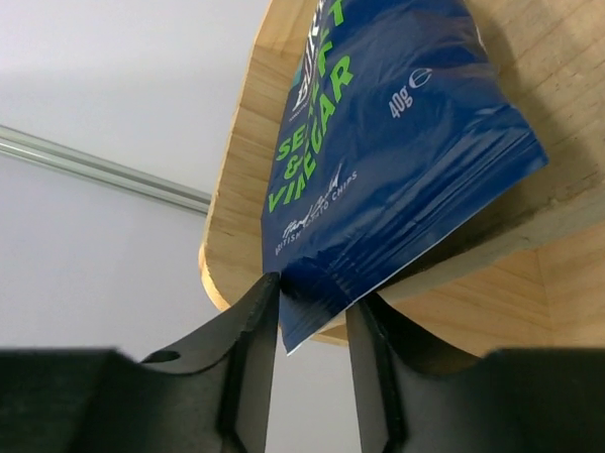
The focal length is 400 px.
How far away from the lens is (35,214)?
1.912 ft

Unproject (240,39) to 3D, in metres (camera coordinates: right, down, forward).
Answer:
(-0.067, -0.204, 0.434)

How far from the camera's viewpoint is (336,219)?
0.375 feet

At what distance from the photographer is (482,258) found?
0.111 meters

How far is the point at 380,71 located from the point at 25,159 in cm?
66.4

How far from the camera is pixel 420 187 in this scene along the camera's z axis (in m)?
0.090

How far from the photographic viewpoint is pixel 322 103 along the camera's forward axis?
0.139m

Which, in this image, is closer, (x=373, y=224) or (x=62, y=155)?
(x=373, y=224)

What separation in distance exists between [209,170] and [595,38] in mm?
589

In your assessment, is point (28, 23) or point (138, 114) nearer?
point (28, 23)

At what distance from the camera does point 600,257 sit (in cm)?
27.7

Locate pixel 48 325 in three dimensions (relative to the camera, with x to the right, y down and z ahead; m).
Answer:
(-0.336, 0.132, 0.529)

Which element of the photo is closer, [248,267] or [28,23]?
[248,267]

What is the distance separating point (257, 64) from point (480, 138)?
220 mm

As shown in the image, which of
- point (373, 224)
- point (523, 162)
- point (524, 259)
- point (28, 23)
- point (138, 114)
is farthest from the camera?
point (138, 114)

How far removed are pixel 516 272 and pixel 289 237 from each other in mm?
236

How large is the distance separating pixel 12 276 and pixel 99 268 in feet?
0.340

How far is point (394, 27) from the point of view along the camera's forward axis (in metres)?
0.114

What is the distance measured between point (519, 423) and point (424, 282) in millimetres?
102

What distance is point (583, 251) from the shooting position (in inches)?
11.40

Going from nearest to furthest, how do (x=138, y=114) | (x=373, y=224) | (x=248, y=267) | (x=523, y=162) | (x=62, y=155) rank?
(x=523, y=162) → (x=373, y=224) → (x=248, y=267) → (x=138, y=114) → (x=62, y=155)

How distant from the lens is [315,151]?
0.463 ft

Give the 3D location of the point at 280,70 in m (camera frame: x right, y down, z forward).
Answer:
(-0.015, -0.106, 0.270)
